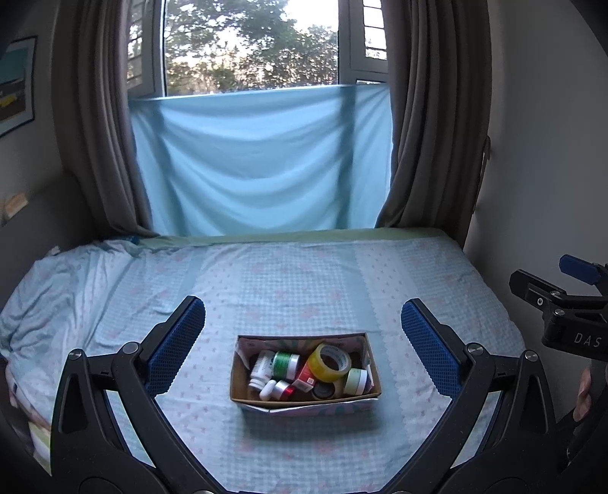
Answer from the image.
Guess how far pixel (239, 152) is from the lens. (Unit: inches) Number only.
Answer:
38.0
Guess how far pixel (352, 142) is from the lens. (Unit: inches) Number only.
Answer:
38.2
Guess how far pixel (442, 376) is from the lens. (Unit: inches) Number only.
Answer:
2.6
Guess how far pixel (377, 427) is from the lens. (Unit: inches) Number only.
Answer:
14.1
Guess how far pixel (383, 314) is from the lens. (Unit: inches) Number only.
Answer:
24.4
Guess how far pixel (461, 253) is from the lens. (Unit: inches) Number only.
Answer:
32.6
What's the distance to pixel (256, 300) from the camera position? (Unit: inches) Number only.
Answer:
26.8
